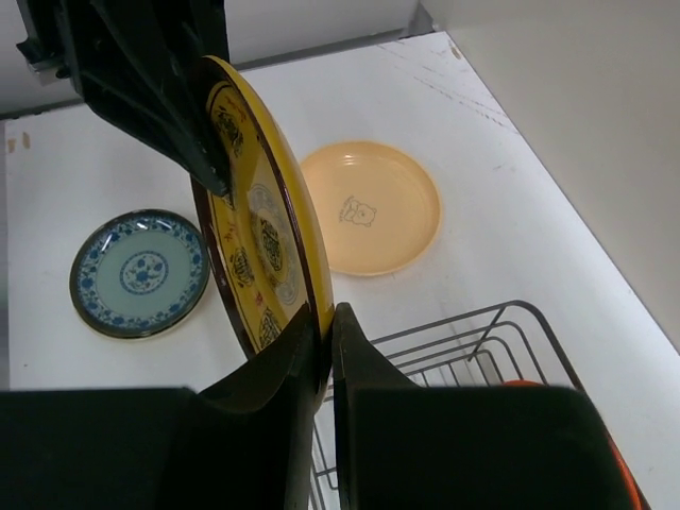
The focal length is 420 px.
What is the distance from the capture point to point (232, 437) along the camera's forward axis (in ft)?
0.138

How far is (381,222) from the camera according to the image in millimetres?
531

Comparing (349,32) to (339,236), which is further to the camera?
(349,32)

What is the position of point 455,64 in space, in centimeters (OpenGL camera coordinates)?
(18.5, 31.7, -68.3)

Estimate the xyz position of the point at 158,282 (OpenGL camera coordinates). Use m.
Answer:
(-0.205, -0.027, -0.468)

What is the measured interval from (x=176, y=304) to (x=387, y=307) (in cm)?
23.3

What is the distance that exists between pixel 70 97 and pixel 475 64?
0.664 meters

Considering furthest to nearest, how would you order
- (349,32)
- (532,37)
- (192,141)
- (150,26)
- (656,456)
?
(349,32), (532,37), (656,456), (192,141), (150,26)

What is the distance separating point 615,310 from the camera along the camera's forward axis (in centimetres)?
49.5

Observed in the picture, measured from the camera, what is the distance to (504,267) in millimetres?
516

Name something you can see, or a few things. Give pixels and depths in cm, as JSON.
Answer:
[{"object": "round plain peach plate", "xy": [372, 207], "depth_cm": 54.0}, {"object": "dark teal patterned plate", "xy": [138, 271], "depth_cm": 47.3}]

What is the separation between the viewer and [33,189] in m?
0.532

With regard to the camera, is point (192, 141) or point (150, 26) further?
point (192, 141)

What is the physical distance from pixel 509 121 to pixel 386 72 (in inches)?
8.10

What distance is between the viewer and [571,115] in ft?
1.724

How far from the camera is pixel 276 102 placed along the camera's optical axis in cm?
62.3

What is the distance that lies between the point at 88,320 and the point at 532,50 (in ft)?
2.083

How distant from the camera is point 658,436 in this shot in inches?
17.04
